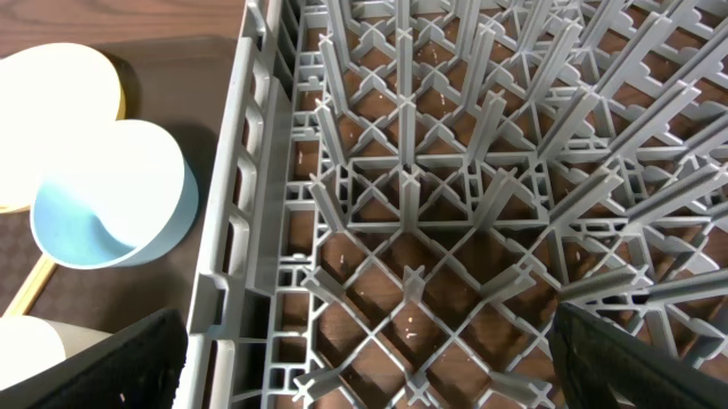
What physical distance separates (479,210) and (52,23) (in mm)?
507

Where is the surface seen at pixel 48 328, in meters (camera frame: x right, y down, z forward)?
(-0.171, 0.069, 0.201)

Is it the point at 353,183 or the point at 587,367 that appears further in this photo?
the point at 353,183

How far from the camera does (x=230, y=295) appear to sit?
20.7 centimetres

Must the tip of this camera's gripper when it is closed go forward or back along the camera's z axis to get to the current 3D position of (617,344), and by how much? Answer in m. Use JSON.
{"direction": "back", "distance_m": 0.023}

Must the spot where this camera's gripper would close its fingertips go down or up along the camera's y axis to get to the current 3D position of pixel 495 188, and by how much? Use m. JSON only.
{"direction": "up", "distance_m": 0.043}

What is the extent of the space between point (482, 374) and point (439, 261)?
80 millimetres

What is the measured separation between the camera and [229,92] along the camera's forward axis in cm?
22.6

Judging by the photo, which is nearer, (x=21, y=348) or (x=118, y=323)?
(x=21, y=348)

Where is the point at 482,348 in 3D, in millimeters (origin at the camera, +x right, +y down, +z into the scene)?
(84, 100, 252)

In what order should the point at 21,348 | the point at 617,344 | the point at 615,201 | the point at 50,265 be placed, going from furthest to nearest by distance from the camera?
the point at 50,265, the point at 615,201, the point at 21,348, the point at 617,344

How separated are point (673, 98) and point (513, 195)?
109mm

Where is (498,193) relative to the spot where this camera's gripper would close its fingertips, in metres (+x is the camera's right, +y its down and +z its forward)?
(0.079, -0.040, 0.115)

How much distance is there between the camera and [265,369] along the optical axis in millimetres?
244

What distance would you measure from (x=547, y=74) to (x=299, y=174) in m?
0.209

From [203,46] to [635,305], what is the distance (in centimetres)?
43.1

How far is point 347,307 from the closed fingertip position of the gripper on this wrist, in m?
0.170

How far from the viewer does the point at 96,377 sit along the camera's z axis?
0.214 ft

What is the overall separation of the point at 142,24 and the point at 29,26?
141mm

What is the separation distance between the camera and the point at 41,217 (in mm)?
269

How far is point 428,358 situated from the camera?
0.830ft

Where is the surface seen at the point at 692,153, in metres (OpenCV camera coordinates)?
(0.243, -0.036, 0.268)

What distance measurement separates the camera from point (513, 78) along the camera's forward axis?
0.314 metres

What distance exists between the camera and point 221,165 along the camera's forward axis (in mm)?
207

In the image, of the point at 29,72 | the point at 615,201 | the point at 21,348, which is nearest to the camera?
the point at 21,348

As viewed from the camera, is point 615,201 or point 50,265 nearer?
point 615,201

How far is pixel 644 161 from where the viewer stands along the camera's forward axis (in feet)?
0.915
